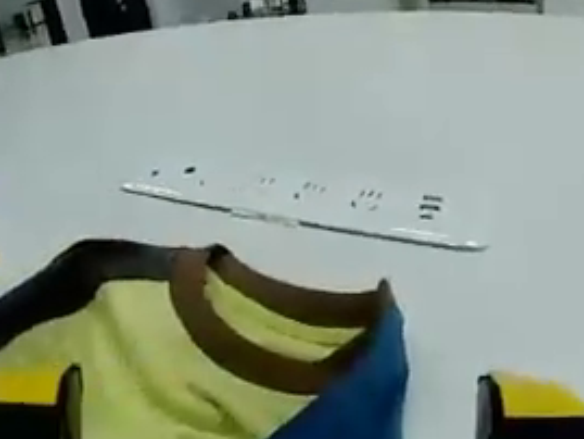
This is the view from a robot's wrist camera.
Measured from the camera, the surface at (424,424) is 0.177 m away.
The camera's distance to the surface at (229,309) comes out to 0.238 m.
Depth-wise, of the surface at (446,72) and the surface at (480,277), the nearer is the surface at (480,277).
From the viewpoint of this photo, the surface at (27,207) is 0.385 m away.
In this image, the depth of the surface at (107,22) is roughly 2.278 m.
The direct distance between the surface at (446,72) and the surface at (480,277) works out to 0.327 m.
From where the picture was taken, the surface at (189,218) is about 0.332 m away.
